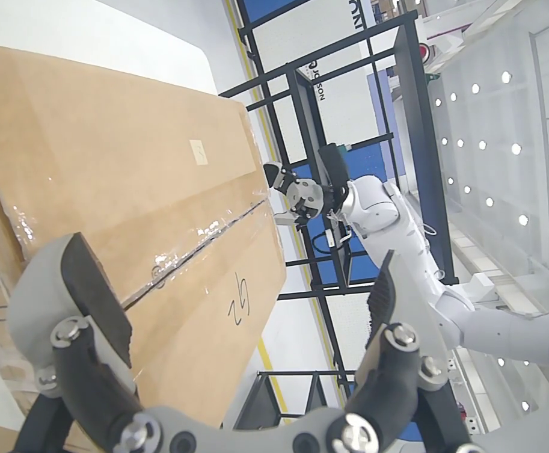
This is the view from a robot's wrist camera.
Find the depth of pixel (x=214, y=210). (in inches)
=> 9.5 inches
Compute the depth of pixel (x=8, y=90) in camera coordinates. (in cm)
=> 10.0 centimeters
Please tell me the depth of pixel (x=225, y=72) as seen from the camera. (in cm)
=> 233.5 centimeters
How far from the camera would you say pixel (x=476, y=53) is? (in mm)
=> 4772 millimeters
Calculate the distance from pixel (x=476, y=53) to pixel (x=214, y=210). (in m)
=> 6.211 meters
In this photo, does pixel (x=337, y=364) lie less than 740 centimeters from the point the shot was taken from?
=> yes
